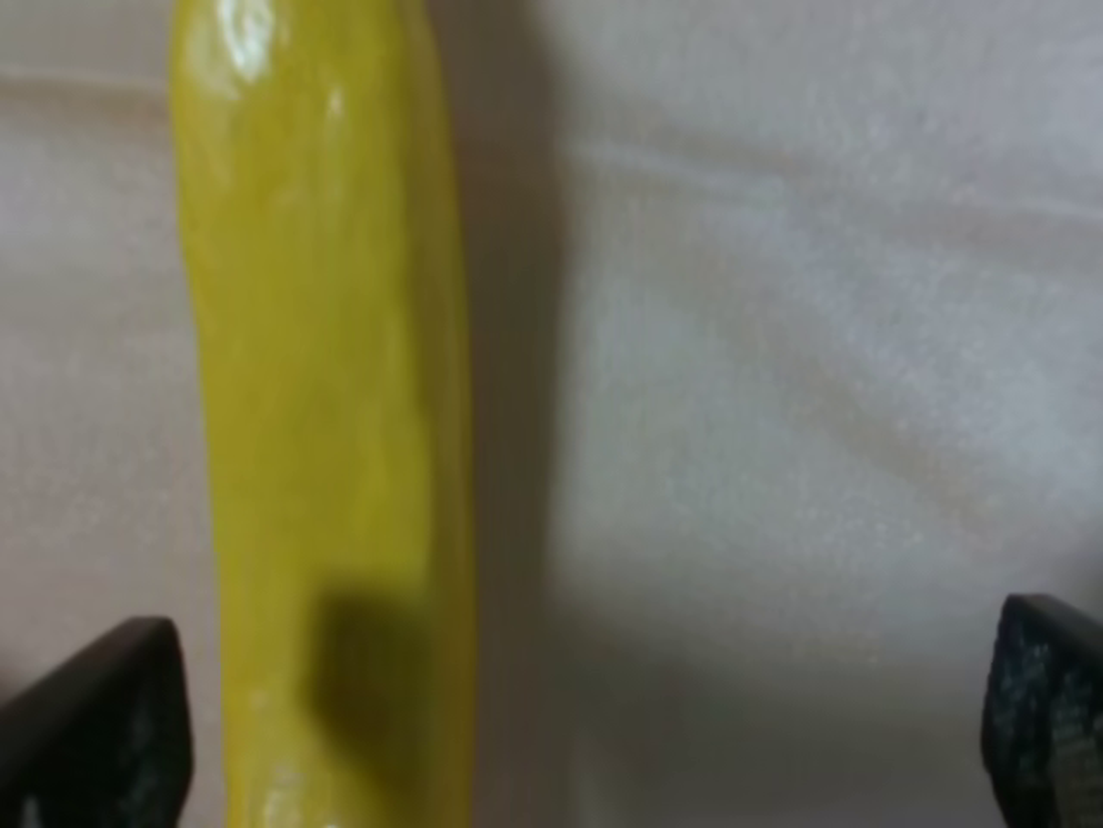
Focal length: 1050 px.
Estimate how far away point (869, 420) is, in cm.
17.2
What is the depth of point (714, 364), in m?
0.170
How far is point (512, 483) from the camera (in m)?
0.173
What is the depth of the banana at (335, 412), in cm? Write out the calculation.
True size ≈ 3.3 cm
Edges: (204, 423), (472, 401)
Apparent size = √((472 − 204)² + (423 − 401)²) = 269 px
Depth = focal length × true size ÷ apparent size = 1050 × 3.3 ÷ 269 = 12.9 cm
